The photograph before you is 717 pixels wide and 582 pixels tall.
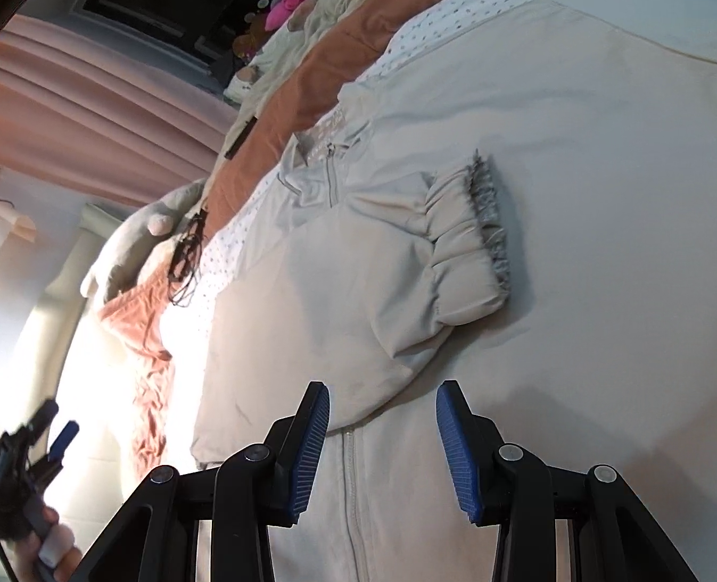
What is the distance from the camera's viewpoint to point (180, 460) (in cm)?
50.2

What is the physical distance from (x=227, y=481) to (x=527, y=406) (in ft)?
0.367

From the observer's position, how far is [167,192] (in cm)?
138.5

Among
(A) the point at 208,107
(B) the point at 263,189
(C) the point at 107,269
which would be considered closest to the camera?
(B) the point at 263,189

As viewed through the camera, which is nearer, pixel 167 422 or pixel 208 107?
pixel 167 422

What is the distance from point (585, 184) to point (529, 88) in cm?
11.5

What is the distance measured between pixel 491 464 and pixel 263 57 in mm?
1540

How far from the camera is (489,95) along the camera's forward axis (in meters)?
0.211

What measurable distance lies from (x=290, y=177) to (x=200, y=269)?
0.353 metres

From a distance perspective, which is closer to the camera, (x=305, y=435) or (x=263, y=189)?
(x=305, y=435)

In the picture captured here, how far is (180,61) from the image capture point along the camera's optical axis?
1553mm

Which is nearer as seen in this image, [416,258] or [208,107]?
[416,258]

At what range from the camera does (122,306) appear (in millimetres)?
820

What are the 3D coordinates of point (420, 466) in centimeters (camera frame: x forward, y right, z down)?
(14.1, 3.0, 8.6)

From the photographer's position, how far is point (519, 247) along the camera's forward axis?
148mm

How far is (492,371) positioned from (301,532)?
6.98 inches

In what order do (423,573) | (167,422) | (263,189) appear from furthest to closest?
(167,422) > (263,189) > (423,573)

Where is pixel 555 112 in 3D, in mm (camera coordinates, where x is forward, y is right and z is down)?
(156, 121, -116)

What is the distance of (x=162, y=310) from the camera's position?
2.537ft

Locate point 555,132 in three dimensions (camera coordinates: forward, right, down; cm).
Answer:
(15.2, 11.5, -9.7)

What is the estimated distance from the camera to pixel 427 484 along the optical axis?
0.133 m

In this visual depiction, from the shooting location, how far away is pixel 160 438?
0.657m

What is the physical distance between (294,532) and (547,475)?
208mm
